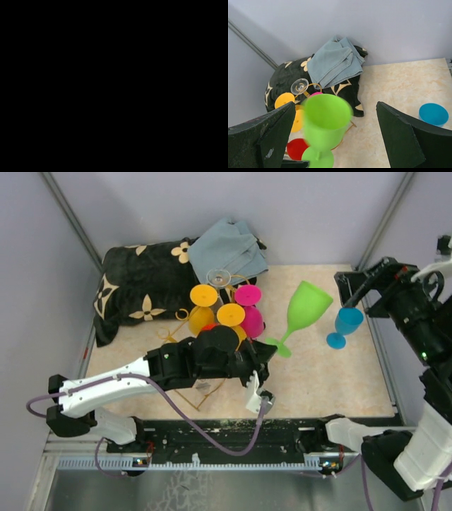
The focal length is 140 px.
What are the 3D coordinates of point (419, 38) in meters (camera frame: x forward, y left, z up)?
(0.689, -0.403, 0.238)

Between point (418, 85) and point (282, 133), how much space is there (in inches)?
29.42

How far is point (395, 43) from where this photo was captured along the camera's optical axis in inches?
28.99

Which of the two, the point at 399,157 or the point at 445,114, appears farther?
the point at 445,114

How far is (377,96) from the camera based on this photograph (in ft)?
2.472

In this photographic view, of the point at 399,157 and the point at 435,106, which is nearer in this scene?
the point at 399,157

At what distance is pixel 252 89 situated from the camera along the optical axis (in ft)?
3.016

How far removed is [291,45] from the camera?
89.7 cm

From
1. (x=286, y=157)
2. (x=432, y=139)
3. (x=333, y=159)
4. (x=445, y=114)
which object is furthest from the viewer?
(x=286, y=157)

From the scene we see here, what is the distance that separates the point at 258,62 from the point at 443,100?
3.758 ft

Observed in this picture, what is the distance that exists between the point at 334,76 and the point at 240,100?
0.634 meters

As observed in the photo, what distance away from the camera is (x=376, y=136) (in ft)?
2.089

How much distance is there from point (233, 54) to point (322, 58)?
0.573 metres

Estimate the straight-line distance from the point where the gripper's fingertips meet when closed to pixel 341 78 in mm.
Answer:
535

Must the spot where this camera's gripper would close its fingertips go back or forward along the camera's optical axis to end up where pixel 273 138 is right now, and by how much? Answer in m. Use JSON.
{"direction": "back", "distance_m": 0.051}

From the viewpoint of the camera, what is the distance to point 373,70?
86.5 cm

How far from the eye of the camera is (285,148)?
120 millimetres

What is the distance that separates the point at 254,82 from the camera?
93.6cm

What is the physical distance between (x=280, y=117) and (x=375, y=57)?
2.663 feet

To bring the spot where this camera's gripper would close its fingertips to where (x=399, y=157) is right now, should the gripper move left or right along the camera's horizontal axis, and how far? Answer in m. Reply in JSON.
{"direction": "right", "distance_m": 0.046}

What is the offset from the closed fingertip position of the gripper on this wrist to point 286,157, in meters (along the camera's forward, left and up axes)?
(0.363, 0.199, -0.255)

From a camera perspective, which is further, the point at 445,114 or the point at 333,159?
the point at 445,114

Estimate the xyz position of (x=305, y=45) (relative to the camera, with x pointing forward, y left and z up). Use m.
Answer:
(0.879, 0.221, 0.253)

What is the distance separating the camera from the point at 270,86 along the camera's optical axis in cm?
85.9

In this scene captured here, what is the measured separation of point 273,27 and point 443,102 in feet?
3.207

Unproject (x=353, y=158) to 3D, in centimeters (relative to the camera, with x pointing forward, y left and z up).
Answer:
(61.7, -6.3, -33.3)

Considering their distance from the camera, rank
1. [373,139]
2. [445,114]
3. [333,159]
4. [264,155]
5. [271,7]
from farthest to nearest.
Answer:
[271,7]
[373,139]
[445,114]
[333,159]
[264,155]
